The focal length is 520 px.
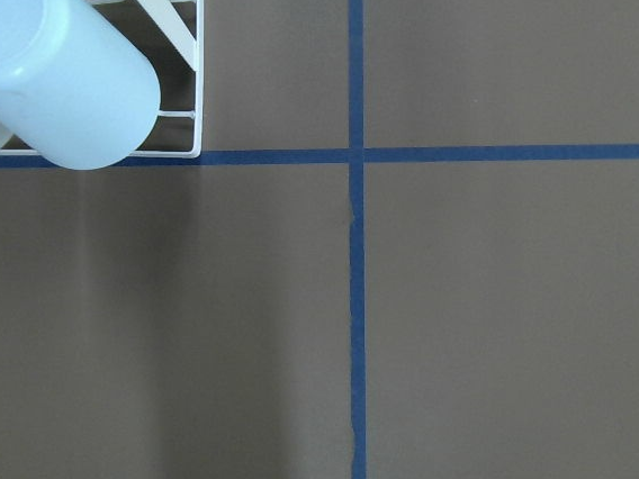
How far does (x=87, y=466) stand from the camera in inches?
13.87

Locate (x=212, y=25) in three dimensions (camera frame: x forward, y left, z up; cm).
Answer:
(35.0, 7.3, 14.6)

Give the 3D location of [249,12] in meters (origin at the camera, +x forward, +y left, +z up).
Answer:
(0.349, 0.048, 0.154)

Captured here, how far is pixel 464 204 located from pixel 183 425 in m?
0.24

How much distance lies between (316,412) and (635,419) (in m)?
0.21

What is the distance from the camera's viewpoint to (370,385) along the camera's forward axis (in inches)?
13.71

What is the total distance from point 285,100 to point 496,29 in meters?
0.15

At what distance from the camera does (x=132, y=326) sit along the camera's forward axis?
0.35 metres

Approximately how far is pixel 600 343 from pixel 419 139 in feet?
0.58

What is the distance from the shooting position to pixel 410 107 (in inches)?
13.65

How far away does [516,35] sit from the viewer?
0.34 metres

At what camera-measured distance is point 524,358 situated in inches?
13.61

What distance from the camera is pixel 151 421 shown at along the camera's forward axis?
0.35m

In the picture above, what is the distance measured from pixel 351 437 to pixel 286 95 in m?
0.23

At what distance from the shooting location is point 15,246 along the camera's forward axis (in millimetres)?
354

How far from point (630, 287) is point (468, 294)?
10.5 cm

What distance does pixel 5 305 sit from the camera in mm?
354

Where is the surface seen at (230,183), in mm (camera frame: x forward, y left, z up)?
(350, 61, 38)
